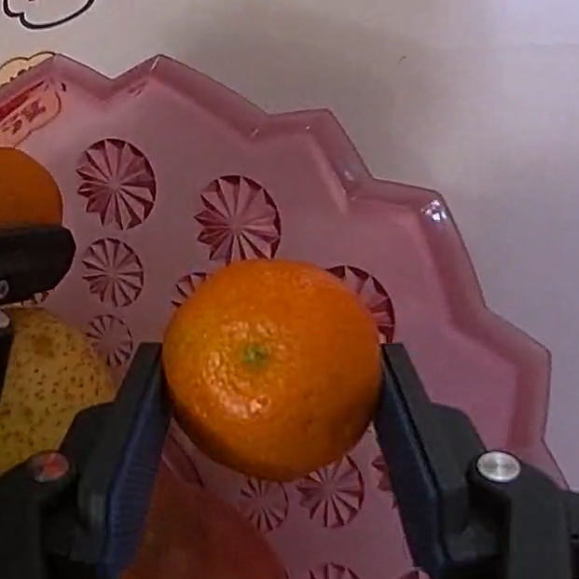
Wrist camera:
Would you mind estimating how wide the stemless round orange mandarin is? Report lengths in metres. Digits only. 0.041
